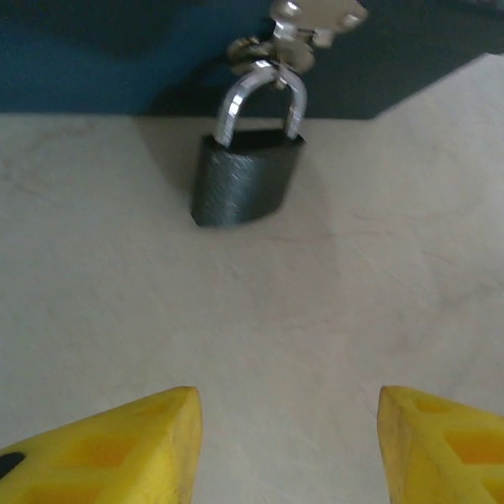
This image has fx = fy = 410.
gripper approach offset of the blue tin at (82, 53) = 2.9 centimetres
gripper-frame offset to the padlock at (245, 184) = 1.2 centimetres left, 3.8 centimetres up, 4.7 centimetres forward
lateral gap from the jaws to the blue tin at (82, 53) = 4.4 centimetres left
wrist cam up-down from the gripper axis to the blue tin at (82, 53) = 7.3 centimetres up
